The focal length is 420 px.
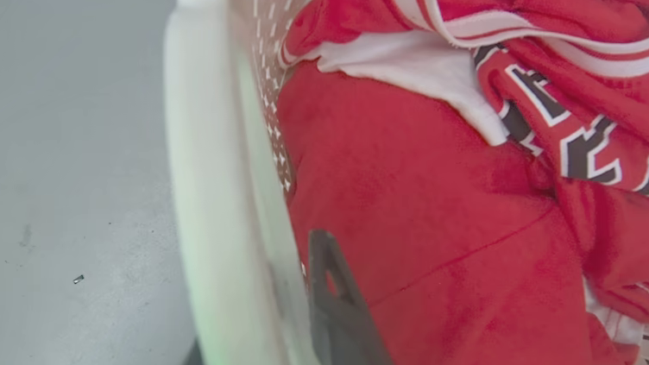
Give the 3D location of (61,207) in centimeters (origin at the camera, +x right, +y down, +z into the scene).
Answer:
(-21.5, 2.0, 33.6)

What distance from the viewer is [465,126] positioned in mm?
214

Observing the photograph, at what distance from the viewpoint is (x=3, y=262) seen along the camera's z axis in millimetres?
330

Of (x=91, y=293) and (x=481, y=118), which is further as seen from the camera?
(x=91, y=293)

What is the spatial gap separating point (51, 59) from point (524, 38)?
34.3 centimetres

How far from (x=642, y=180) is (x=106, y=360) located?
39.3cm

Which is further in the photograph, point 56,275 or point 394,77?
point 56,275

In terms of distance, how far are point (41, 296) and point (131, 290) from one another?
2.94 inches

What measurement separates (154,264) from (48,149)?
126mm

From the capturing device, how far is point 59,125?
13.26 inches

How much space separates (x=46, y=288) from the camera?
33.4cm

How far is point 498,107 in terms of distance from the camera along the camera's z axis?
20.8cm

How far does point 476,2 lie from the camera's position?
0.208 meters

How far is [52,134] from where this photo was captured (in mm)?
336

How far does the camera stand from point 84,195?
0.338 meters

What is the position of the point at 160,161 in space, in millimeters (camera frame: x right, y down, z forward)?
(-135, -17, 346)

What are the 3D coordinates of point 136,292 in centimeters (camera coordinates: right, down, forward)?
(-15.7, 9.2, 34.3)

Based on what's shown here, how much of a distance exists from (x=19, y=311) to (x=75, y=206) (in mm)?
102

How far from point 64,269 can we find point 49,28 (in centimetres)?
19.8

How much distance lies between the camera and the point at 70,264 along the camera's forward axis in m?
0.337
